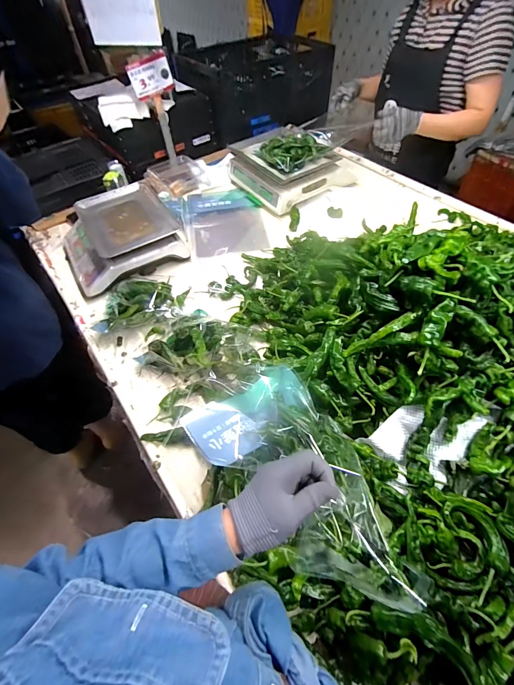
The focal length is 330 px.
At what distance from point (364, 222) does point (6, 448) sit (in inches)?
79.19

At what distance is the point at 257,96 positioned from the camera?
4.408 ft

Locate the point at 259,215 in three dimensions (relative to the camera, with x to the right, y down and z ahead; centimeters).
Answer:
(1.0, -43.0, 111.0)

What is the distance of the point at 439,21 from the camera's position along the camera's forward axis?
974 mm

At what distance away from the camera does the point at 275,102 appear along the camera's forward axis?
139.3 centimetres

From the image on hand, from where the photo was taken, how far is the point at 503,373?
49.5 centimetres

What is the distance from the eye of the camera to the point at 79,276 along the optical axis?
3.073ft

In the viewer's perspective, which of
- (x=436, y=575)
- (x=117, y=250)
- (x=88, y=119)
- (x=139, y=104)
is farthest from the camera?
(x=88, y=119)

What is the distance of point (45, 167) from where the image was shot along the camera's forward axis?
1.177m

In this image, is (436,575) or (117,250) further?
(117,250)

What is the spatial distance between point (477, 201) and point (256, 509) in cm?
229.8

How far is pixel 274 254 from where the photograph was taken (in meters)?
0.977

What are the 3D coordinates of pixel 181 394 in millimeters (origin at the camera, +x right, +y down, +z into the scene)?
(-164, 114, 712)

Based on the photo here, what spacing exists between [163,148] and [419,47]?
0.906 meters

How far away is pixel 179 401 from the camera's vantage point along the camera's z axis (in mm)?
712

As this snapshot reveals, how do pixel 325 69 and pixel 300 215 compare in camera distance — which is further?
pixel 325 69

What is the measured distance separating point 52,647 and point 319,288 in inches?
25.12

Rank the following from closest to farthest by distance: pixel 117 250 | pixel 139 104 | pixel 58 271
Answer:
pixel 117 250, pixel 58 271, pixel 139 104

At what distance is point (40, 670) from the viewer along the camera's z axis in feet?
0.580

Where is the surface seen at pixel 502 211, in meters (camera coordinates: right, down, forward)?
(1.383, -0.741, 1.845)

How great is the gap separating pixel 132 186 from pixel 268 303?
61.3cm

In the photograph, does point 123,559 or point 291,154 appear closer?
point 123,559

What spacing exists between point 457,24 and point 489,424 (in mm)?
1156
